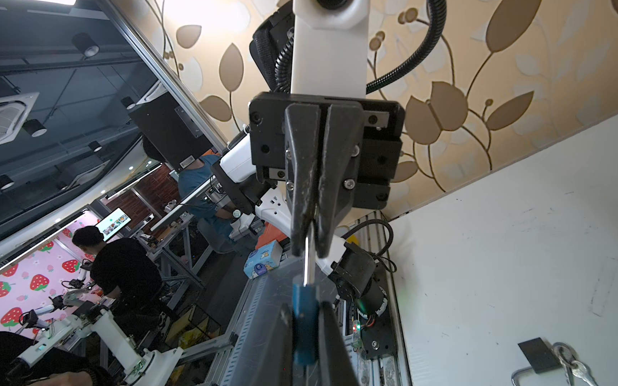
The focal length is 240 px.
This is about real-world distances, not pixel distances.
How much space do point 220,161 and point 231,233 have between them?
1.139m

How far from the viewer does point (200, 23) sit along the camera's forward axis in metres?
0.607

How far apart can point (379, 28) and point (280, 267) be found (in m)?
0.762

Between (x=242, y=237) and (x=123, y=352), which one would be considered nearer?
(x=123, y=352)

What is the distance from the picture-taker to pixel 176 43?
2.100 ft

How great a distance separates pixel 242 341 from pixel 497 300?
0.638m

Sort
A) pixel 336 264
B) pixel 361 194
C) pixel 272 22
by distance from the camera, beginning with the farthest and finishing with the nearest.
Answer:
1. pixel 336 264
2. pixel 272 22
3. pixel 361 194

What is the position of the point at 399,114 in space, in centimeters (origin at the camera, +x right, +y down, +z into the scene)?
(5.9, -4.8, 15.5)

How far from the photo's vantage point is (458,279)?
1.541ft

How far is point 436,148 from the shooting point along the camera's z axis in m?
0.671

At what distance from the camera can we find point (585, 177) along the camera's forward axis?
1.496ft

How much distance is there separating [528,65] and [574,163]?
0.755 ft

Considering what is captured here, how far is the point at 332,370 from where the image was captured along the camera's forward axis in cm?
6.5

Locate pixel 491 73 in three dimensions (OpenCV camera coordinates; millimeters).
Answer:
(435, -269, 566)

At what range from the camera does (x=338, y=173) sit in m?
0.112

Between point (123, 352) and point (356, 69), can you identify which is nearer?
point (356, 69)

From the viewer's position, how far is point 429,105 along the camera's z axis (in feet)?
2.032

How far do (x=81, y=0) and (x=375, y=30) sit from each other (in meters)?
0.708

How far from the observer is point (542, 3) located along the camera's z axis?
0.492 m

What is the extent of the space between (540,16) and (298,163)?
0.721 metres

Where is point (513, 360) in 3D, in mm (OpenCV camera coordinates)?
(277, 213, 343)

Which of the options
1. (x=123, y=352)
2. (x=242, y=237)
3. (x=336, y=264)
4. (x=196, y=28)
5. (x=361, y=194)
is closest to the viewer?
(x=361, y=194)

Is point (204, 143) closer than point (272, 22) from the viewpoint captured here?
No
